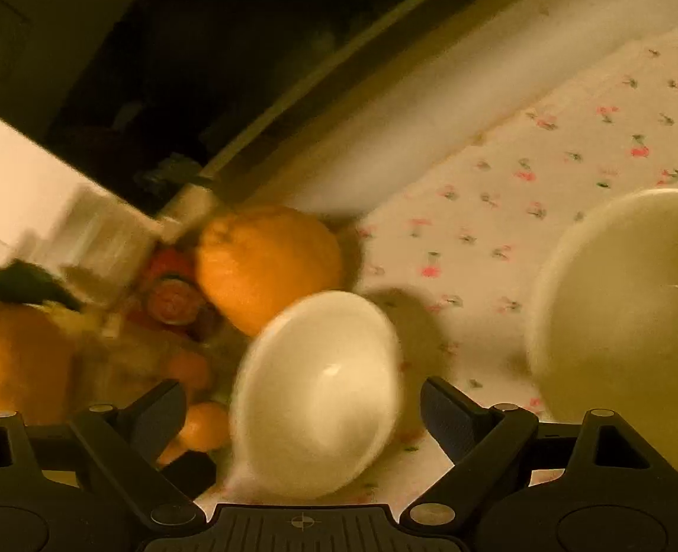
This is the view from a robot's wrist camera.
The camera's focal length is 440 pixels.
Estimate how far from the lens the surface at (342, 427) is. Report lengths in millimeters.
Approx. 248 millimeters
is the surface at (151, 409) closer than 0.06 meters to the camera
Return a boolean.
False
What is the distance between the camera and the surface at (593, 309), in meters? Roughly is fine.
Approx. 0.17 meters
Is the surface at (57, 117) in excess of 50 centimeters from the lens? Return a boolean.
False
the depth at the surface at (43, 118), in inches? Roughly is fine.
Approx. 8 inches
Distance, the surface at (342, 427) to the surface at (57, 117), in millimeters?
Approx. 254 millimeters
